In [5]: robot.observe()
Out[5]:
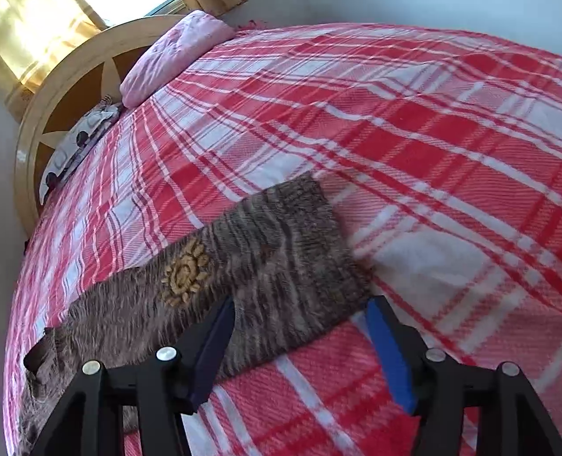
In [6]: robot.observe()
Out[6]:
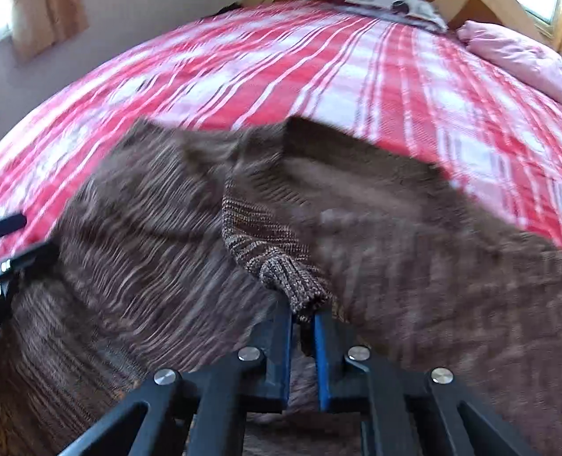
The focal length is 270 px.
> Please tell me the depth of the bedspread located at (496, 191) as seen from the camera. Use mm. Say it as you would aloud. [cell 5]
one hundred fifteen millimetres
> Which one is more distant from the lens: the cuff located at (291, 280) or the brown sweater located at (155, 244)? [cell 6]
the brown sweater
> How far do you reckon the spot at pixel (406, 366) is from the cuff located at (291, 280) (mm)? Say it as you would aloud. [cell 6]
seventy-three millimetres
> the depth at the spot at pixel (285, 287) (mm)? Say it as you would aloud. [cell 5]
one hundred forty-three millimetres
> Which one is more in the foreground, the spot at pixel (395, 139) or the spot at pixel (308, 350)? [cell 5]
the spot at pixel (308, 350)
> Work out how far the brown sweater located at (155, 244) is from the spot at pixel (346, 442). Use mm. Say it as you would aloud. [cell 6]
one hundred fifty millimetres
